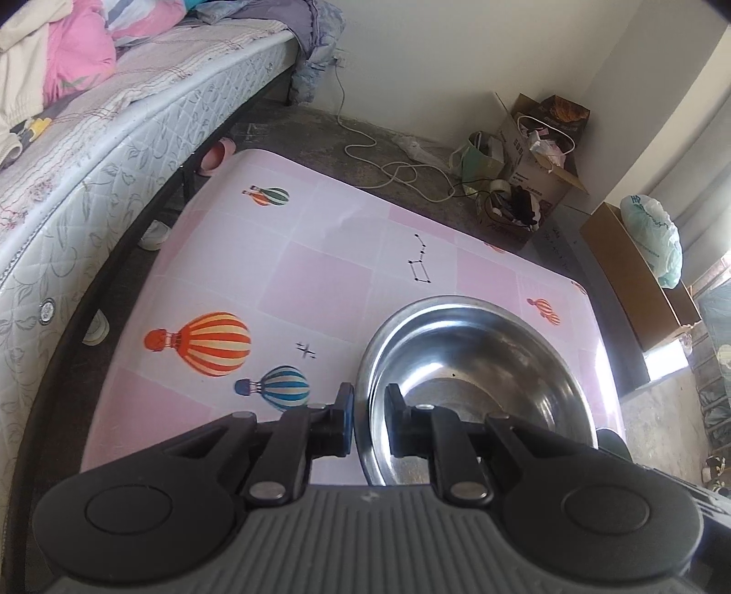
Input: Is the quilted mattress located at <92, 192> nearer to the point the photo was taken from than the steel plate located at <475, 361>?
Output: no
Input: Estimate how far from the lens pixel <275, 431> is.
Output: Roughly 0.086m.
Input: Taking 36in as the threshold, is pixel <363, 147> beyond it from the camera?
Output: yes
